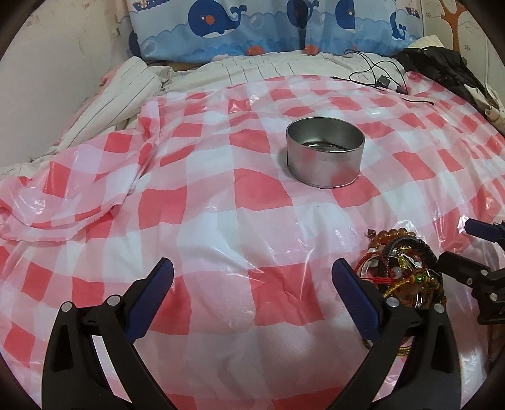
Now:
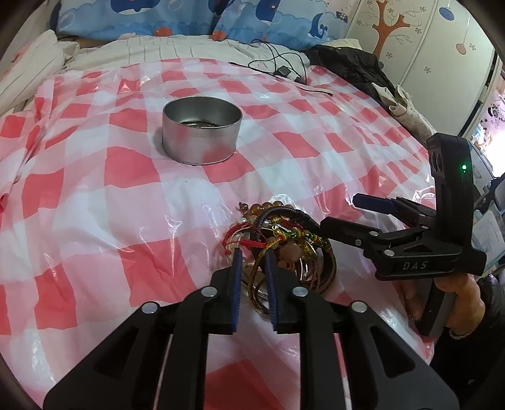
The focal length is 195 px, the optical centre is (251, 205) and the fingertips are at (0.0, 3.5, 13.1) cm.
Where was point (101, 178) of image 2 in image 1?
[231, 200]
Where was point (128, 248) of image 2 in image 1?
[258, 270]
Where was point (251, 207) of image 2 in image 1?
[378, 234]
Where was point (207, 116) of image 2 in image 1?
[328, 137]
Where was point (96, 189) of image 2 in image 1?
[226, 211]
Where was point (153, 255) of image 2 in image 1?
[283, 278]
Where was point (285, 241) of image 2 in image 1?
[410, 270]
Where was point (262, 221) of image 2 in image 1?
[391, 251]
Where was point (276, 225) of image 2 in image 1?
[401, 254]
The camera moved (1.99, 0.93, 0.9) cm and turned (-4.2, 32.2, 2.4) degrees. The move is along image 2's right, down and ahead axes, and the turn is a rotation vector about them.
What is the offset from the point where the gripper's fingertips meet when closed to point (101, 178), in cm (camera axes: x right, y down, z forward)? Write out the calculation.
Match in image 1: (231, 200)
Lens distortion: too large to triangulate
Estimated depth ≈ 13.1 cm
Right of the camera ≈ -13.0 cm
Down from the camera ≈ -2.3 cm
From the fingertips = (right, down, depth) − fingertips = (-13.0, -2.3, 13.1) − (0.0, 3.5, 13.1) = (-13.0, -5.8, 0.0) cm
Is that point where the fingertips would close? no
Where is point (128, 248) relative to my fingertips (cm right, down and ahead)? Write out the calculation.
Match in image 1: (258, 270)
Lens distortion: too large to triangulate
Estimated depth ≈ 12.5 cm
Right of the camera ≈ -9.4 cm
Down from the camera ≈ 3.3 cm
From the fingertips = (right, down, depth) − fingertips = (-9.4, 3.3, 12.5) − (0.0, 3.5, 13.1) = (-9.4, -0.2, -0.6) cm
Is that point where the fingertips would close? no
